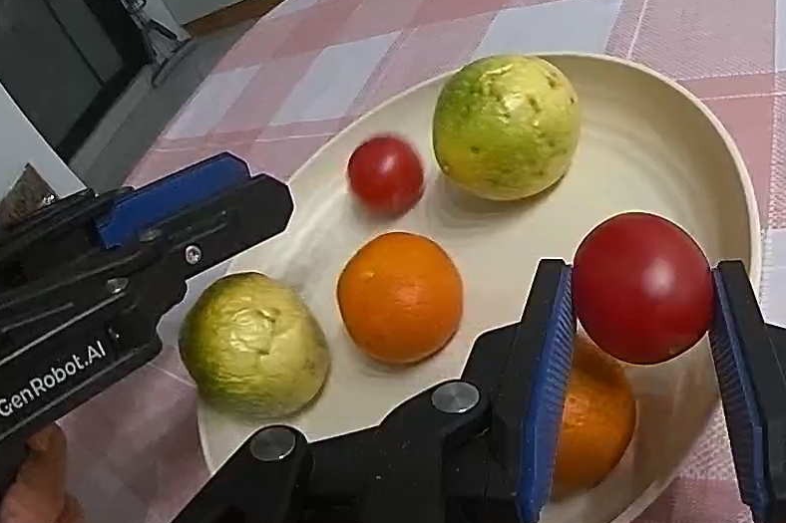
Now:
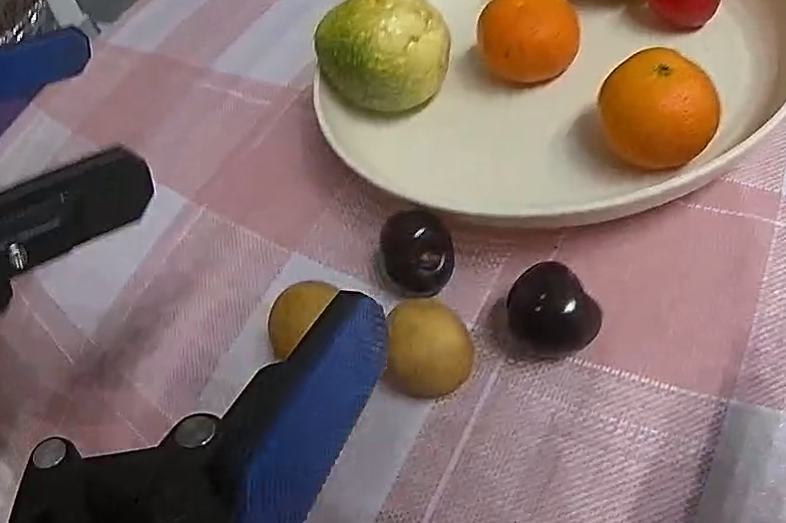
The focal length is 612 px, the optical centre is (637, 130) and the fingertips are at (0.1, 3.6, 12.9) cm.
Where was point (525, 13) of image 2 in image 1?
[379, 283]
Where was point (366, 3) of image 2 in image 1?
[206, 316]
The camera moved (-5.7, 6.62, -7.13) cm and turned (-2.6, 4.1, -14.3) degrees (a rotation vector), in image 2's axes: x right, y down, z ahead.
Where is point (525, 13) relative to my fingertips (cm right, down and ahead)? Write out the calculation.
Match in image 1: (379, 283)
Lens distortion: too large to triangulate
Depth ≈ 24.1 cm
Right of the camera = (x - centre x) · depth / focal length = (525 - 637) · 24.1 / 612 = -4.4 cm
Down from the camera = (y - centre y) · depth / focal length = (13 - 130) · 24.1 / 612 = -4.6 cm
Offset = (right, down, depth) - fingertips = (-4.4, -4.6, 24.1) - (0.1, 3.6, 12.9) = (-4.5, -8.2, 11.2) cm
Between the fingers? no
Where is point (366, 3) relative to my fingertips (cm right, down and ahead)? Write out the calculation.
Match in image 1: (206, 316)
Lens distortion: too large to triangulate
Depth ≈ 22.0 cm
Right of the camera ≈ -10.7 cm
Down from the camera ≈ -5.0 cm
Offset = (right, down, depth) - fingertips = (-10.7, -5.0, 22.0) - (0.1, 3.6, 12.9) = (-10.8, -8.6, 9.1) cm
Between the fingers? no
